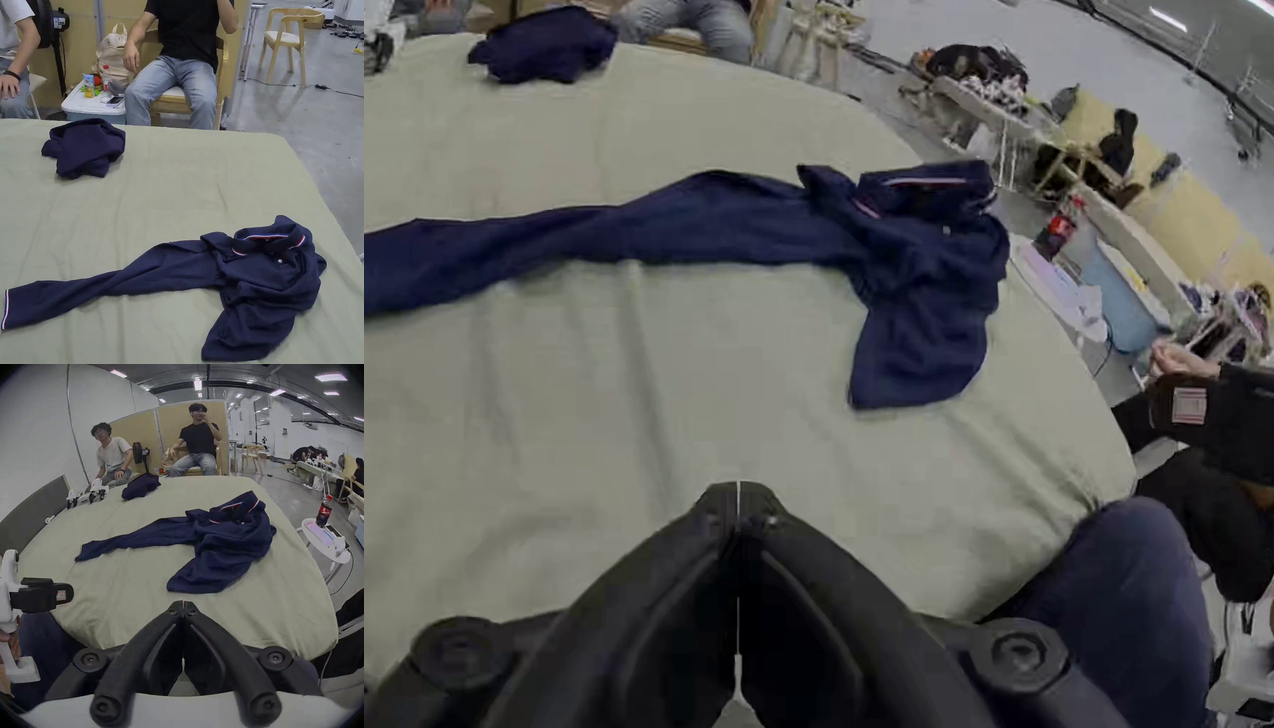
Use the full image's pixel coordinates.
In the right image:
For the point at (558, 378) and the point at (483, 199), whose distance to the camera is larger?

The point at (483, 199).

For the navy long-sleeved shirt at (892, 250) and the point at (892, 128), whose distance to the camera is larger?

The point at (892, 128).

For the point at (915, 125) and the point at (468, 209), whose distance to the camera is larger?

The point at (915, 125).

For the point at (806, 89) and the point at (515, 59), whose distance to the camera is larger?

The point at (806, 89).

